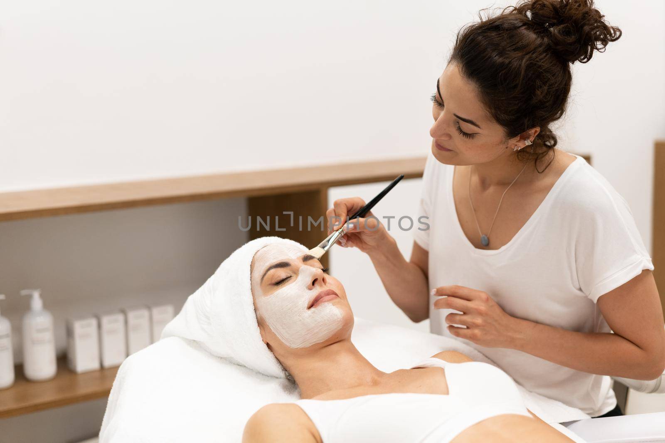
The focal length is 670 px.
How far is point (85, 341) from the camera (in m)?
1.944
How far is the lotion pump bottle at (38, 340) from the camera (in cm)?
186.2
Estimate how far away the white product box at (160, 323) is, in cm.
204.9
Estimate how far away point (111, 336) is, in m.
1.973
